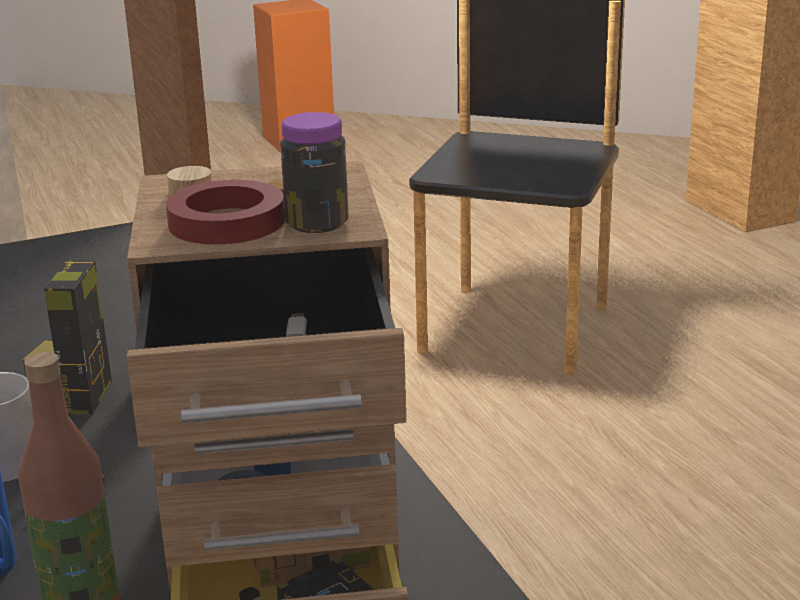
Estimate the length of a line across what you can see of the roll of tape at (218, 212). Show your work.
Real span ≈ 10.9 cm
Opposite edges: (167, 216), (283, 208)
Span in the image = √((283 - 167)² + (216 - 208)²) = 116 px
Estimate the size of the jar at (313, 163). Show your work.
Real span ≈ 11.3 cm
Opposite edges: (311, 112), (316, 232)
Span in the image = √((316 - 311)² + (232 - 112)²) = 120 px
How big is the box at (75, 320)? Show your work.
Real span ≈ 20.4 cm
Opposite edges: (67, 261), (89, 414)
Span in the image = √((89 - 67)² + (414 - 261)²) = 155 px
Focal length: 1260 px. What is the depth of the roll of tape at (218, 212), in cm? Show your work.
Depth = focal length × real span / span in the image = 1260 × 10.9 / 116 = 118.4 cm
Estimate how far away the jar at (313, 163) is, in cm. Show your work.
Depth = focal length × real span / span in the image = 1260 × 11.3 / 120 = 118.7 cm
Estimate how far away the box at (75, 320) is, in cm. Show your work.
Depth = focal length × real span / span in the image = 1260 × 20.4 / 155 = 165.8 cm
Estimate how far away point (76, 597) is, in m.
1.224
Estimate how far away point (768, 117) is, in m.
3.712
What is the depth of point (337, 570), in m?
1.288
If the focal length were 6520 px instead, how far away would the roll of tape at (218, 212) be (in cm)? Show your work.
Depth = focal length × real span / span in the image = 6520 × 10.9 / 116 = 612.7 cm
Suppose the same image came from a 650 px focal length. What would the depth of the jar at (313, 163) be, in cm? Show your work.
Depth = focal length × real span / span in the image = 650 × 11.3 / 120 = 61.2 cm
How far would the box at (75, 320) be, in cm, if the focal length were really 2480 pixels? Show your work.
Depth = focal length × real span / span in the image = 2480 × 20.4 / 155 = 326.4 cm
